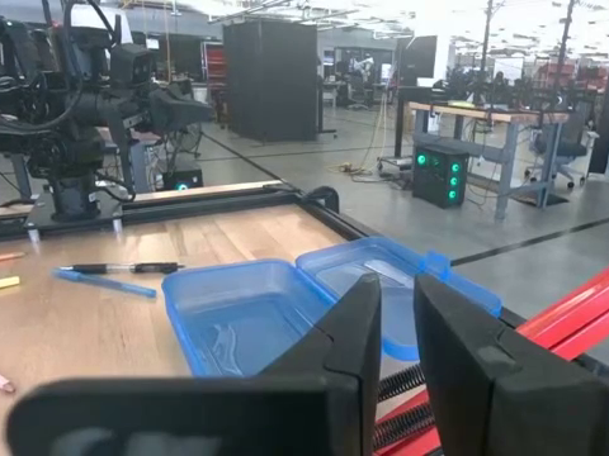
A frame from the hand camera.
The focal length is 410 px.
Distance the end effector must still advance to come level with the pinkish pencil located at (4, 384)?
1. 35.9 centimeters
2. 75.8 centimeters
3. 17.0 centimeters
3
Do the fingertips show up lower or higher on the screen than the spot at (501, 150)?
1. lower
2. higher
1
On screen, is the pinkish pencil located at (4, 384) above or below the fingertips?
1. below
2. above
1
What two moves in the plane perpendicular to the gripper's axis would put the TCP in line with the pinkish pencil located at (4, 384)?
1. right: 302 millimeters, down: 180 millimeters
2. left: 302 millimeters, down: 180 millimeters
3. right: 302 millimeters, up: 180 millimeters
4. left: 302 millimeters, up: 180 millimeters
2
